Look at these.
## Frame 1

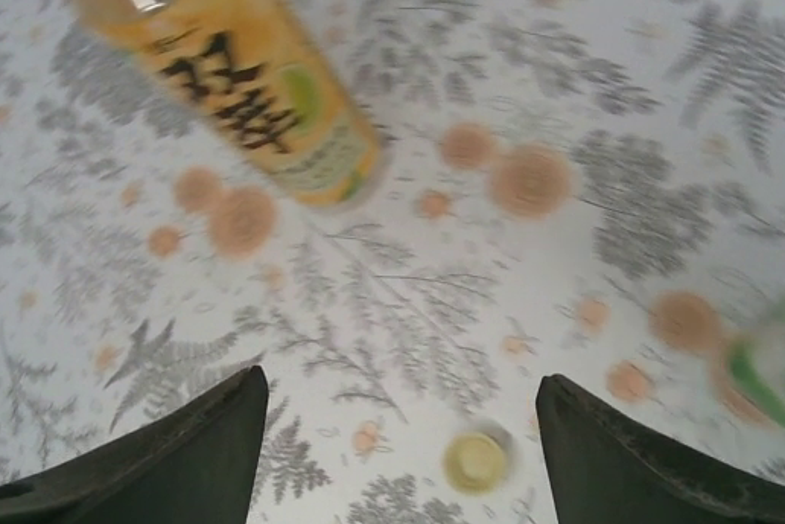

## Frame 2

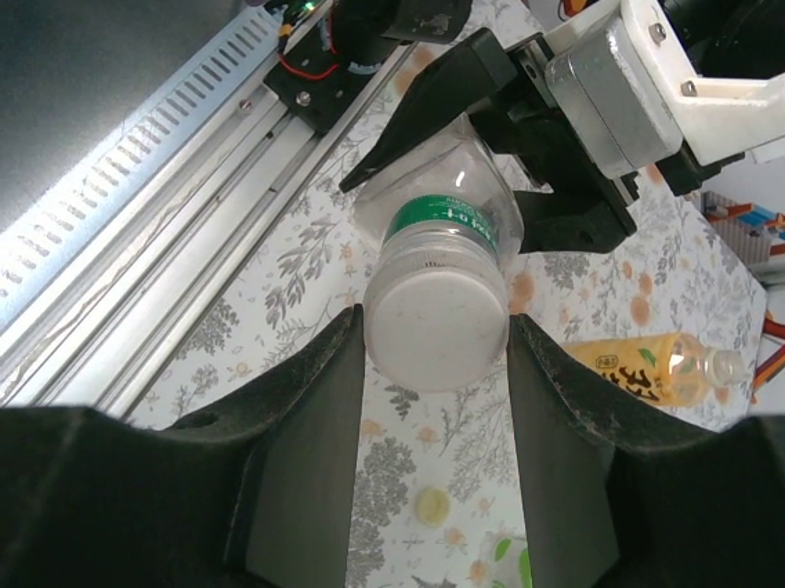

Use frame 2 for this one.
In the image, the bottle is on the right.
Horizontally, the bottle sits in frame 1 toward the left.
